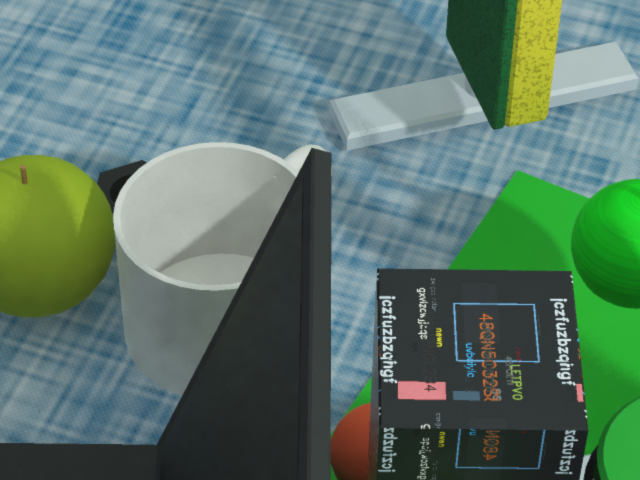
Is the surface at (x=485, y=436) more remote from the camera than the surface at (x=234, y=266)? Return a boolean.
false
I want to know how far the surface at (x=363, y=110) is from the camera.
approximately 1008 mm
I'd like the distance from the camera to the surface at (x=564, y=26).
approximately 1075 mm
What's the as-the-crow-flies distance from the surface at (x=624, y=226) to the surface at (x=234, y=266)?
approximately 206 mm
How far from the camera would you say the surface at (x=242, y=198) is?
approximately 923 mm
